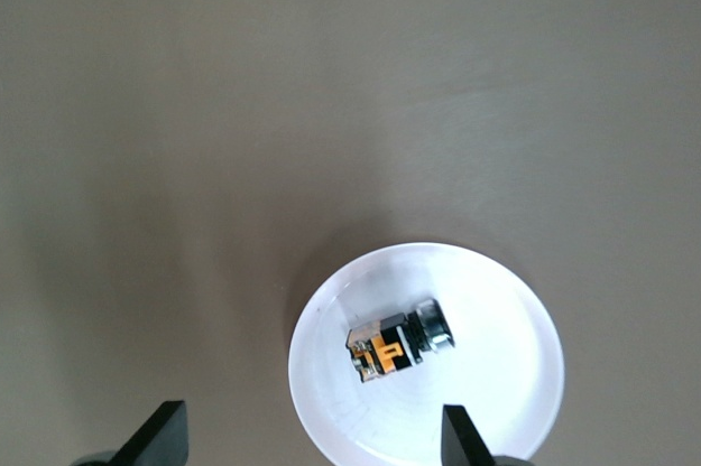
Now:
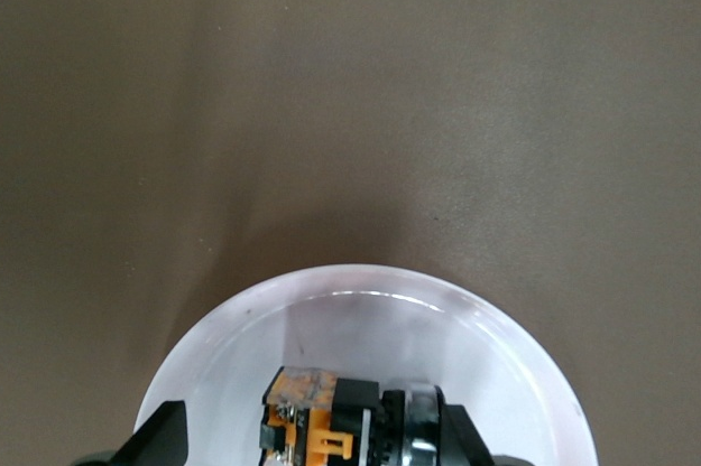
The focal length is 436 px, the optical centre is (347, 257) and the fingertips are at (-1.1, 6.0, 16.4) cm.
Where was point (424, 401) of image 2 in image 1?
[427, 309]
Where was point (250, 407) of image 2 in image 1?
[344, 356]
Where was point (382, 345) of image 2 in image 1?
[397, 290]
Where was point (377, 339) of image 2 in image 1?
[392, 289]
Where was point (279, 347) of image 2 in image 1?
[344, 319]
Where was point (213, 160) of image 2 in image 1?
[259, 242]
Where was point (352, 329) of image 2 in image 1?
[377, 290]
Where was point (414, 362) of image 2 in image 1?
[418, 291]
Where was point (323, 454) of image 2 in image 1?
[389, 358]
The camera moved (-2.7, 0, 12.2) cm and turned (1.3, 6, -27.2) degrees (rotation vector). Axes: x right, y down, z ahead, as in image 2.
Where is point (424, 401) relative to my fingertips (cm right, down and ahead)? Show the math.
Match in image 1: (427, 309)
Lens distortion: small
Without the rotation = (427, 309) rotated by (-1.3, -6, 27.2) degrees = (348, 338)
Parallax in x = 348 - 424 = -76 px
Pixels from centre = 348 - 347 = 1 px
Depth = (focal length * move right - pixels from centre * move ahead) / parallax = (436 * (-2.7) - 1 * 12.2) / (-76) = (-1177.2 - 12.2) / (-76) = -1189.4 / (-76) = 15.7 cm
Right of the camera = (x - centre x) * depth / focal length = (424 - 347) * 15.7 / 436 = 2.8 cm
Down from the camera = (y - centre y) * depth / focal length = (401 - 257) * 15.7 / 436 = 5.2 cm
Offset = (right, down, depth) - fingertips = (2.8, 5.2, 15.7) - (-1.1, 6.0, 16.4) = (3.9, -0.8, -0.7) cm
Between the fingers? maybe
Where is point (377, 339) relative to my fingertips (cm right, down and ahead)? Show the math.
Match in image 1: (392, 289)
Lens distortion: small
Without the rotation = (392, 289) rotated by (-1.3, -6, 27.2) degrees = (326, 305)
Parallax in x = 326 - 377 = -51 px
Pixels from centre = 326 - 347 = -21 px
Depth = (focal length * move right - pixels from centre * move ahead) / parallax = (436 * (-2.7) - (-21) * 12.2) / (-51) = (-1177.2 - (-256.2)) / (-51) = -921 / (-51) = 18.1 cm
Right of the camera = (x - centre x) * depth / focal length = (377 - 347) * 18.1 / 436 = 1.2 cm
Down from the camera = (y - centre y) * depth / focal length = (339 - 257) * 18.1 / 436 = 3.4 cm
Offset = (right, down, depth) - fingertips = (1.2, 3.4, 18.1) - (-1.1, 6.0, 16.4) = (2.3, -2.6, 1.7) cm
Between the fingers? no
